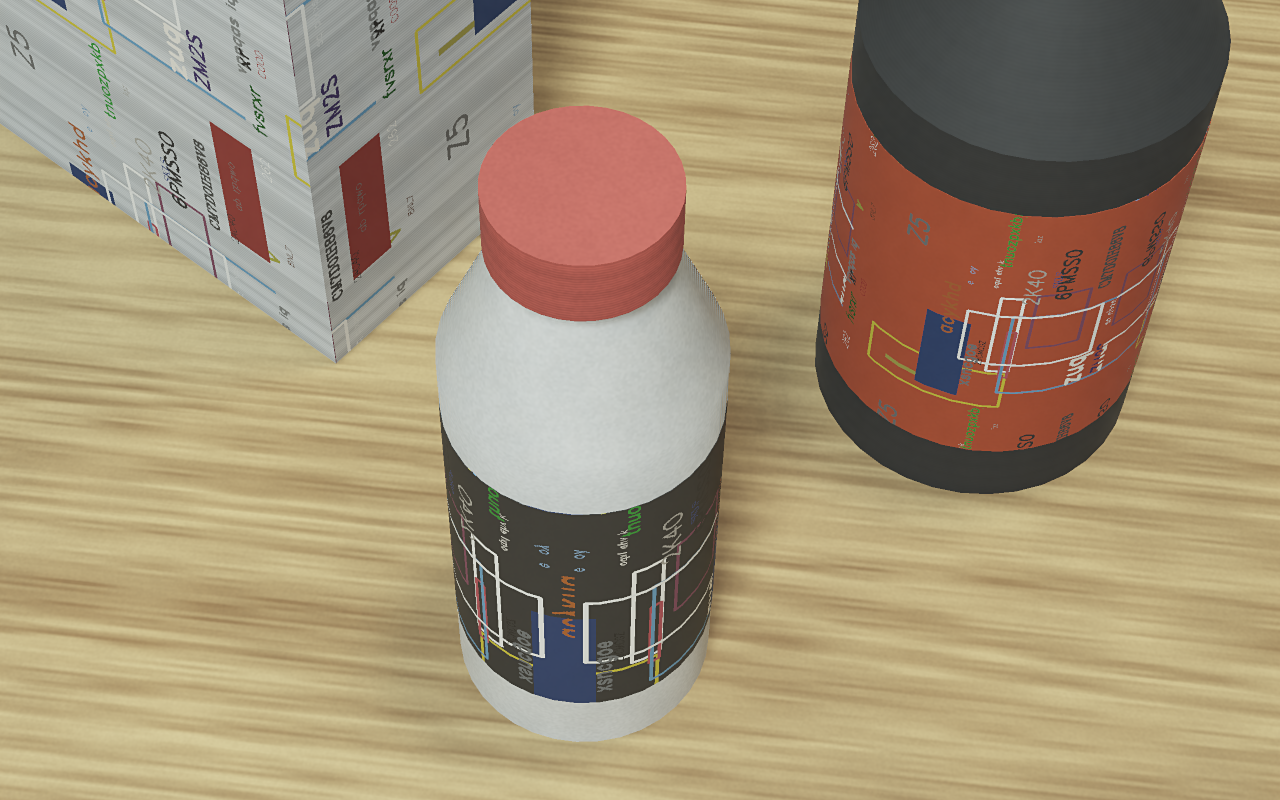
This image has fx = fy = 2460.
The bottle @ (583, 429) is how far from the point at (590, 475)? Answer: 9 mm
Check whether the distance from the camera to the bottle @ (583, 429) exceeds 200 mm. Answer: yes
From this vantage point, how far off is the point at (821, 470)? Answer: 480 mm
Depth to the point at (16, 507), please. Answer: 472 mm
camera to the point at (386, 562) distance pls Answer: 466 mm
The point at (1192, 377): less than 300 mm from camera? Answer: no
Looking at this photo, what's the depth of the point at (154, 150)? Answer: 482 mm
